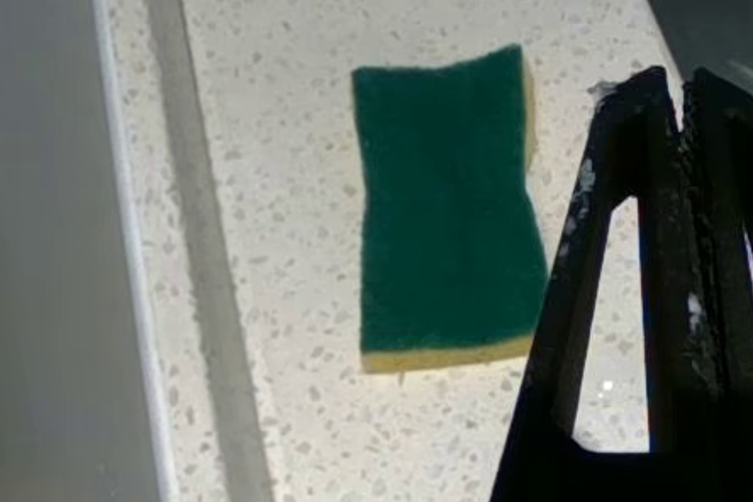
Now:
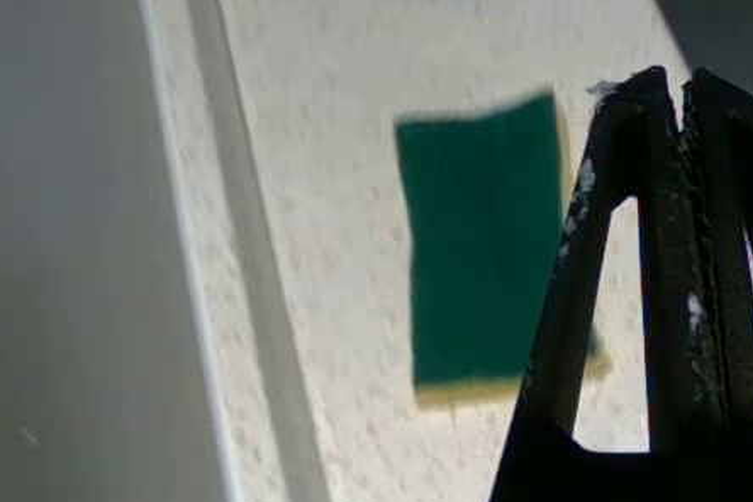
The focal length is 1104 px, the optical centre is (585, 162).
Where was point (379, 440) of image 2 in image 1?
[321, 404]
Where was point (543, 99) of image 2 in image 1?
[510, 57]
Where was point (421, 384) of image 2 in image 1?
[369, 347]
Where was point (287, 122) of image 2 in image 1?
[237, 68]
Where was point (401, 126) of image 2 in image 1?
[359, 77]
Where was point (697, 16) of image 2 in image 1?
out of view
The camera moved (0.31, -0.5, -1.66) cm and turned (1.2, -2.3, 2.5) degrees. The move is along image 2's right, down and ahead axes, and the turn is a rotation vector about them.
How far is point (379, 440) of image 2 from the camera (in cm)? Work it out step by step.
Same point in image 1: (321, 404)
Lens distortion: small
Corrected for the turn = (321, 404) rotated by (-1.2, 2.3, -2.5) degrees = (377, 436)
Shift in y = 436 − 440 = -4 px, too small to triangulate
Depth by eye ≈ 33.7 cm
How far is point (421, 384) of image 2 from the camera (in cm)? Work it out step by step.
Same point in image 1: (369, 347)
Lens distortion: small
Corrected for the turn = (369, 347) rotated by (-1.2, 2.3, -2.5) degrees = (423, 378)
Shift in y = 378 − 384 = -6 px, too small to triangulate
Depth by eye ≈ 33.9 cm
